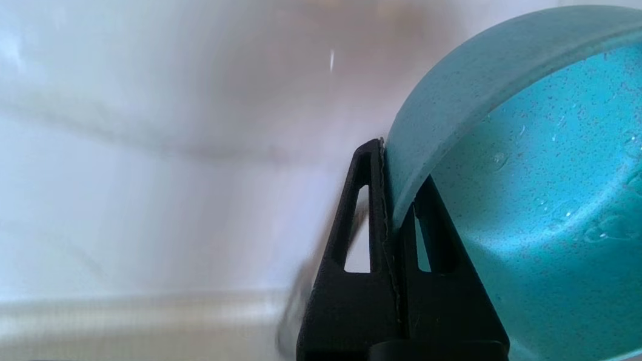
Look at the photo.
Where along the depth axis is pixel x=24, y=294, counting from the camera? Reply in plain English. From the lens, pixel x=24, y=294 is about 38.9 cm away.
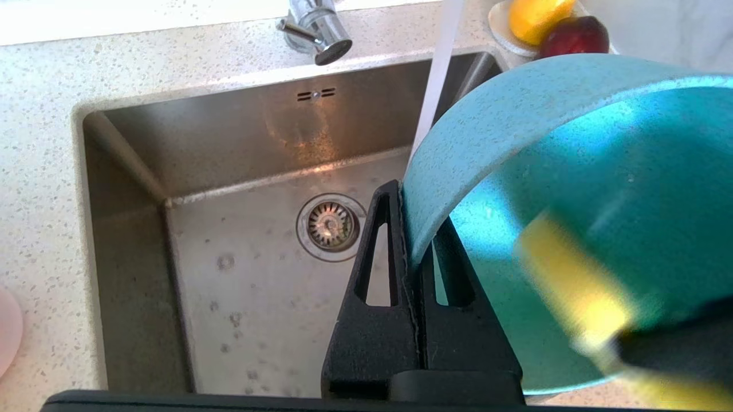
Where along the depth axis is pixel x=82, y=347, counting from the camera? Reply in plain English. From the lens, pixel x=82, y=347 is about 27.6 cm away.
